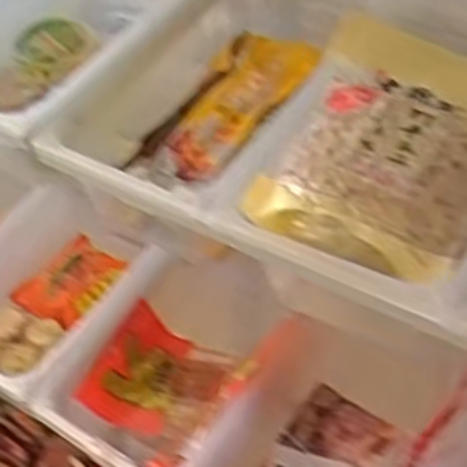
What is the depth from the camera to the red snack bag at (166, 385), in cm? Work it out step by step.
Edge pixels: (184, 337), (121, 433)
Physical size parallel to the image plane ≈ 13.6 cm
Apparent size = √((184 - 121)² + (433 - 337)²) = 115 px
Focal length ≈ 870 px
Distance = focal length × physical size / apparent size = 870 × 13.6 / 115 = 102.9 cm
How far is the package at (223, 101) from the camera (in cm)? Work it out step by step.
Edge pixels: (291, 40), (159, 185)
Physical size parallel to the image plane ≈ 18.9 cm
Apparent size = √((291 - 159)² + (185 - 40)²) = 196 px
Distance = focal length × physical size / apparent size = 870 × 18.9 / 196 = 83.9 cm
